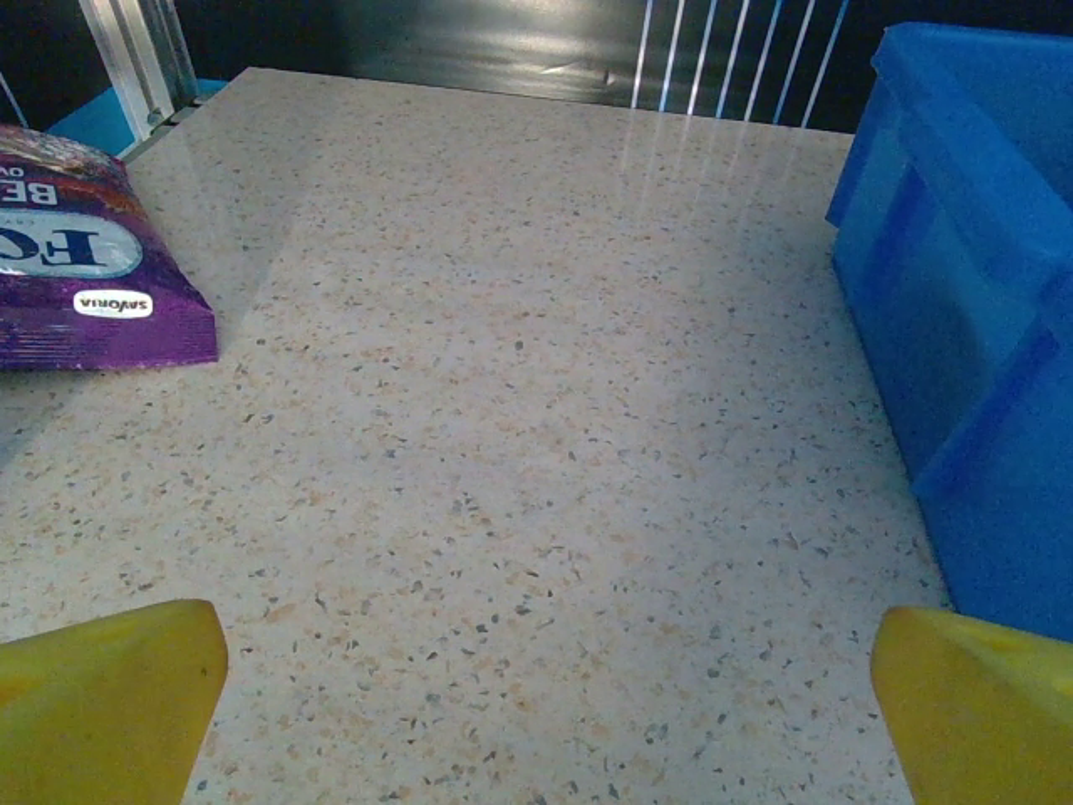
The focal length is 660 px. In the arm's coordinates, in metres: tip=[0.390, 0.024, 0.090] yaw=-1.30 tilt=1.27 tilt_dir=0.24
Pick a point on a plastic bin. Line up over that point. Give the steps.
Plastic bin: pixel (951, 213)
Spot straight below the gripper: (518, 798)
Gap right in the image: about 0.107 m
Gap up in the image: about 0.117 m
Image right, in the arm's axes = (cos(yaw), sin(yaw)) = (cos(-1.30), sin(-1.30)) = (0.267, -0.964)
Image up, in the arm's axes = (-sin(yaw), cos(yaw)) = (0.964, 0.267)
Move = gap right * image right + gap up * image up = 0.107 * (0.267, -0.964) + 0.117 * (0.964, 0.267) = (0.141, -0.072) m
Goal = tip + move = (0.390, 0.024) + (0.141, -0.072) = (0.531, -0.048) m
Distance to move = sqrt(0.141^2 + (-0.072)^2) = 0.158 m
Lined up before moving (within 0.02 m)? 0.158 >= 0.02, so no
